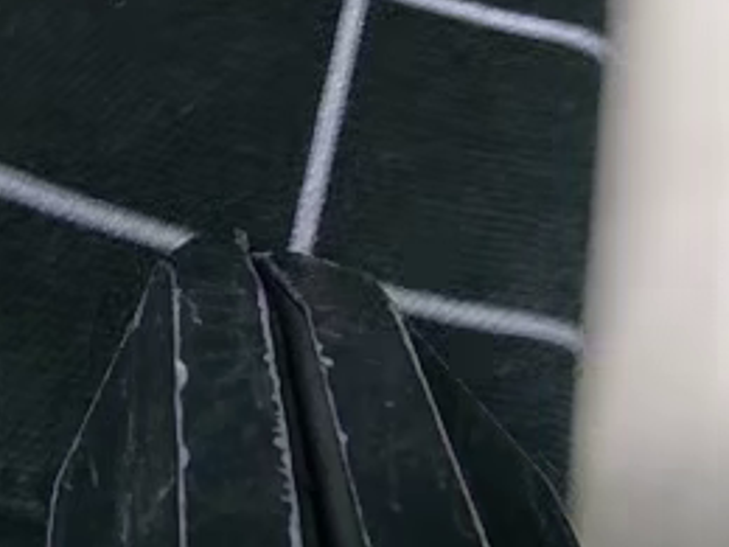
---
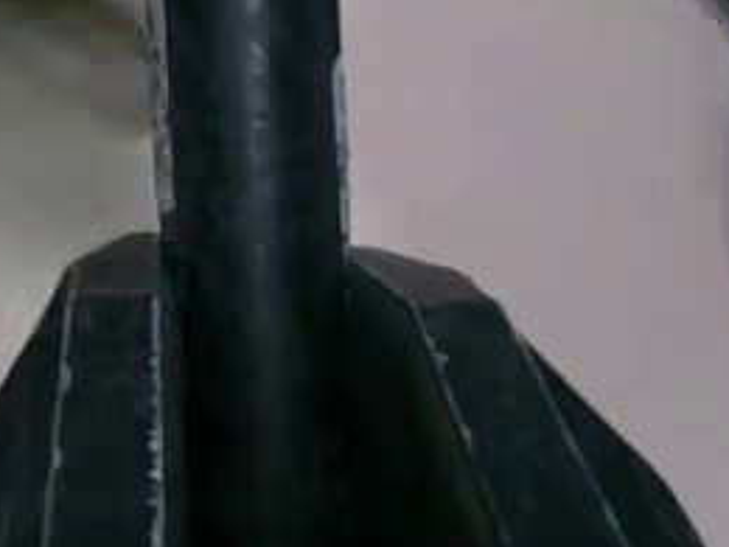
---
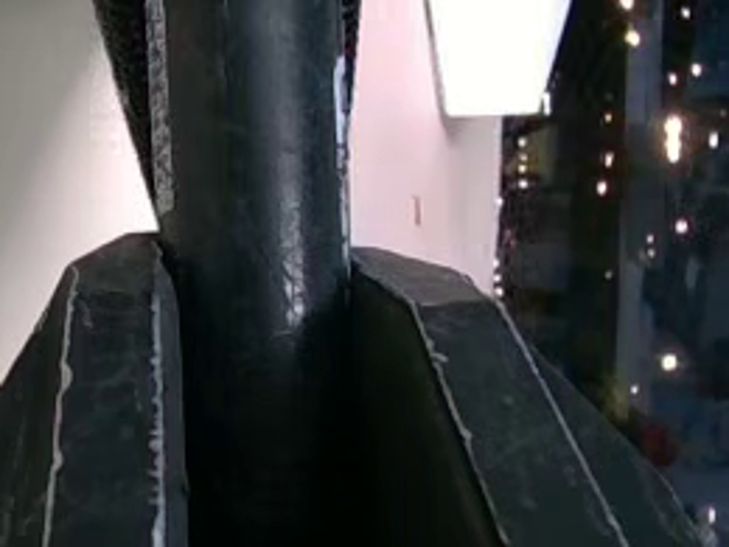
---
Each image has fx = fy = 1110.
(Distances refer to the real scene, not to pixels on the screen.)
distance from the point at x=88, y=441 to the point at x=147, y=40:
4.8cm
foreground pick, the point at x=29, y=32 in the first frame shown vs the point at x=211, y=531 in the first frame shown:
the point at x=211, y=531 in the first frame shown
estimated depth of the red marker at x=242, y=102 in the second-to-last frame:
9.0cm
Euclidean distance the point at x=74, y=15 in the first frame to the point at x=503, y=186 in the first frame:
4.8cm
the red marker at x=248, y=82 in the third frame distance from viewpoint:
9.0cm
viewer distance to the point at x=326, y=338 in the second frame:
8.9cm
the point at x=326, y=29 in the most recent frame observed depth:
9.6cm
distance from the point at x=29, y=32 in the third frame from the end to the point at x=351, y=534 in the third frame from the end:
6.6cm
